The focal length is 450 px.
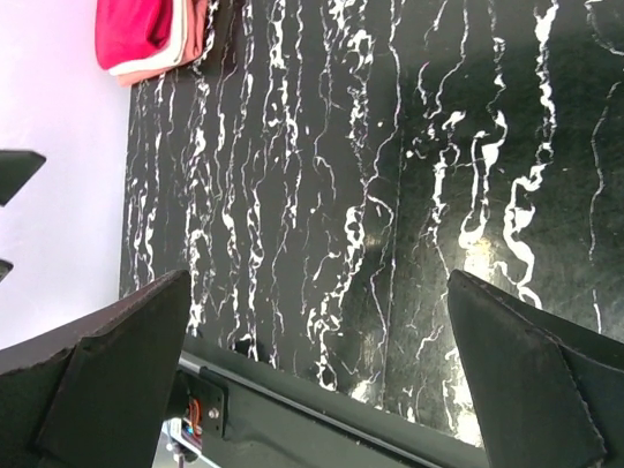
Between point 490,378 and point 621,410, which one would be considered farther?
point 490,378

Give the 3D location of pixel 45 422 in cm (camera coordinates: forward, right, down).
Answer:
(7.4, -4.3, 3.0)

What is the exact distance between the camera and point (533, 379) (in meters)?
0.09

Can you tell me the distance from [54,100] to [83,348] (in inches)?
33.55

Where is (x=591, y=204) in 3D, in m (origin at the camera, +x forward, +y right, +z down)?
(0.331, 0.209, -0.022)

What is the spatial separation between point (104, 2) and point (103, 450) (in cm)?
83.1

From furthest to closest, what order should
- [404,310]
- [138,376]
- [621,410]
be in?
1. [404,310]
2. [138,376]
3. [621,410]

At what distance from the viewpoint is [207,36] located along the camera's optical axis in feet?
2.20

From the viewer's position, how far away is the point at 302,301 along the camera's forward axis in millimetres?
530

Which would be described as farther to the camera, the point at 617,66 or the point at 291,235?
the point at 291,235

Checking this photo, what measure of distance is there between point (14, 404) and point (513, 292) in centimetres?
36.8

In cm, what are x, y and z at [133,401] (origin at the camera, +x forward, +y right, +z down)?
(10.7, -4.2, 3.9)

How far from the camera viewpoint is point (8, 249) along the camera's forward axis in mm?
765

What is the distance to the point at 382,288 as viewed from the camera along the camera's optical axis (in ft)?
1.50

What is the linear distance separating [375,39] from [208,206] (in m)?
0.34

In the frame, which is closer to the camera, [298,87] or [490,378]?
[490,378]

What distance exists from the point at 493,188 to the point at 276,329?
0.31 metres

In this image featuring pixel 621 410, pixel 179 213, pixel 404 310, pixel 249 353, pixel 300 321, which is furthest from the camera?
pixel 179 213

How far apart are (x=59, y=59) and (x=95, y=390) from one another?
872mm

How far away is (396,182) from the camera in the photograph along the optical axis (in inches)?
17.56

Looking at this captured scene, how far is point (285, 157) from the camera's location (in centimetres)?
55.3

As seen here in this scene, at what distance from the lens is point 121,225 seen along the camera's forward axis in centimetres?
85.5

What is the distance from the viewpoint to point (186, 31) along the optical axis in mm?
656
